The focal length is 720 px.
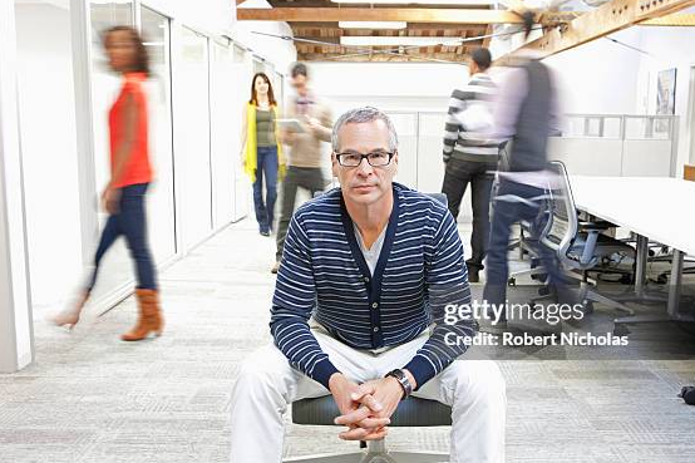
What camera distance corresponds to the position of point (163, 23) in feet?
15.8

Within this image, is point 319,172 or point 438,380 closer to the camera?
point 438,380

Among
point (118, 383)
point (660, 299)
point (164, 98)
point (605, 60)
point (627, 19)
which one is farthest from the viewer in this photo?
point (605, 60)

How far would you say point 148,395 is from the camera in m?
2.56

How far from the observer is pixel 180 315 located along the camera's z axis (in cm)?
363

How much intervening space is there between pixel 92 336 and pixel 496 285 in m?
1.87

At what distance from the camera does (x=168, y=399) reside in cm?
253

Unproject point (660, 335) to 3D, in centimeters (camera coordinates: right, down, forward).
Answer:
(144, 48, 331)

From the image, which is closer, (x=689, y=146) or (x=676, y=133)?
(x=676, y=133)

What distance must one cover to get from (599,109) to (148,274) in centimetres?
914

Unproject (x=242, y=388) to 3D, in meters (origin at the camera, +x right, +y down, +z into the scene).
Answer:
(-0.21, 0.32, 1.48)

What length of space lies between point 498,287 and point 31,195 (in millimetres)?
2521

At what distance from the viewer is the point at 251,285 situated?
14.2ft

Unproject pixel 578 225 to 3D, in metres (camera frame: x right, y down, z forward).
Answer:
(1.13, -0.03, 3.50)

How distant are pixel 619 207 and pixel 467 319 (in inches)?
88.3

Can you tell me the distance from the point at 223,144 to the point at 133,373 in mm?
4225

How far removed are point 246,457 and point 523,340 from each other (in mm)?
2091

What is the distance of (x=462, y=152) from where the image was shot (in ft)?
13.7

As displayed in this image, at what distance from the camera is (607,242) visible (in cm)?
356

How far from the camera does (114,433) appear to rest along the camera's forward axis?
225 cm

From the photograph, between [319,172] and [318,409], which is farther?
[319,172]

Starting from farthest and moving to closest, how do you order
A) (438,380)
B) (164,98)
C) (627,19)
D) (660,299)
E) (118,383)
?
1. (627,19)
2. (164,98)
3. (660,299)
4. (118,383)
5. (438,380)

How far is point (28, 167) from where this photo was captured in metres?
3.89
